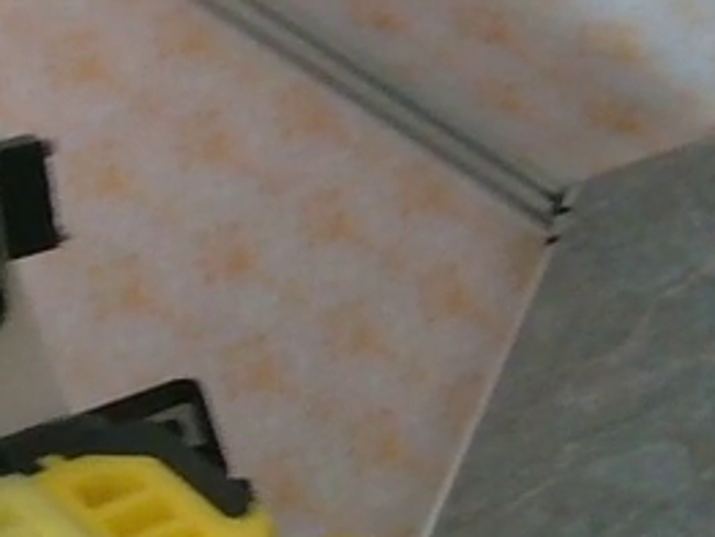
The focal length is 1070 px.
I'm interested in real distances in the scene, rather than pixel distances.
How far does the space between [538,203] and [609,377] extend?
0.27 m

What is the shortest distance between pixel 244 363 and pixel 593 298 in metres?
0.27

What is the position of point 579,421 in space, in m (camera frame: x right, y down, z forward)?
(0.139, 0.097, 0.728)

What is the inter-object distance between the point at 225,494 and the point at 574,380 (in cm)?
62.1

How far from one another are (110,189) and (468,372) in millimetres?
343

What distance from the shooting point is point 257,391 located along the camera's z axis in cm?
86.9

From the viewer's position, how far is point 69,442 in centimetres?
18.1

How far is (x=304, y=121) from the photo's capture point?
91.1cm

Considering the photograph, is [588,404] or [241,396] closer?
[588,404]

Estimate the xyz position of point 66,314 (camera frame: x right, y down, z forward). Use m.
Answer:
(-0.226, 0.036, 0.812)

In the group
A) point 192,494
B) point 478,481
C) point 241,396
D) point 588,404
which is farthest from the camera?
point 241,396

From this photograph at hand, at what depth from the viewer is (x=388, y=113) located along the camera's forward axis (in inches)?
36.43

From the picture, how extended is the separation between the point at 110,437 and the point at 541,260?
816 mm

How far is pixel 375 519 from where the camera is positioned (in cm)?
89.7

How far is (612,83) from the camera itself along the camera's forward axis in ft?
2.62

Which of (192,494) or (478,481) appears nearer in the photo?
(192,494)

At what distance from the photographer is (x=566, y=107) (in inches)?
33.63

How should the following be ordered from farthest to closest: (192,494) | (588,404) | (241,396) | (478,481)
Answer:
(241,396)
(478,481)
(588,404)
(192,494)

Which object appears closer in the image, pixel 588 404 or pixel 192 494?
pixel 192 494

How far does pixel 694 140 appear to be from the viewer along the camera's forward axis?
2.606 feet

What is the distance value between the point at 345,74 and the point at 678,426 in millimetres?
411

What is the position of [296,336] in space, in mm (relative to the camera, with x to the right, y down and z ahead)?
(-53, 55, 888)

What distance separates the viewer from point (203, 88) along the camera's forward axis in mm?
878
